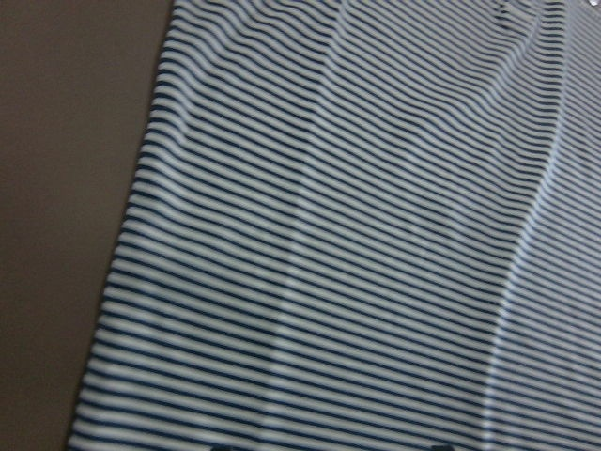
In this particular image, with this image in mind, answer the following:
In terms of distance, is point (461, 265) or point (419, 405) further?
point (461, 265)

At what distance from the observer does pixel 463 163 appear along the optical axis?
365mm

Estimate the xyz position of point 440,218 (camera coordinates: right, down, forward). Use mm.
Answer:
(110, -8, 343)

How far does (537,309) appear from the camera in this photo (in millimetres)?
373

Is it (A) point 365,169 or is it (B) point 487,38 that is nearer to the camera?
(A) point 365,169

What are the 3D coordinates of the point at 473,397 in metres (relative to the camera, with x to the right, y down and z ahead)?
(0.132, 0.129, 0.332)

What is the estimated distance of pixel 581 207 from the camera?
1.361ft

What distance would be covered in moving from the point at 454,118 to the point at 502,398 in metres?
0.229

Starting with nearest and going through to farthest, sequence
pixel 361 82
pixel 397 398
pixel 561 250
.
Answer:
pixel 397 398 → pixel 361 82 → pixel 561 250

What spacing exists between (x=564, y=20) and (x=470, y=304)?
318 mm

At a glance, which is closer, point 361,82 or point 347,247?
point 347,247

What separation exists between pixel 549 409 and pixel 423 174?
226mm

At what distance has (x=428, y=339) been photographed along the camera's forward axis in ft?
1.052

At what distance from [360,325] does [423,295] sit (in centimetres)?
6.2

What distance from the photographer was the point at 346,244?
0.302 metres

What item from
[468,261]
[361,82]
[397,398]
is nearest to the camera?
[397,398]

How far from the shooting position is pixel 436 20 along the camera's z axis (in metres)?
0.373

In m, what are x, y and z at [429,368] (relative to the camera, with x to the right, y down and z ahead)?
(0.093, 0.102, 0.317)

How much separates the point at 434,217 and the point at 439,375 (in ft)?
0.388

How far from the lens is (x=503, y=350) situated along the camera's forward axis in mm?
351

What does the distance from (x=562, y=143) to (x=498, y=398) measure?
0.243m

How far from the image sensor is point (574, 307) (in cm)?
39.4

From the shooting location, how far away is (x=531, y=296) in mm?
371
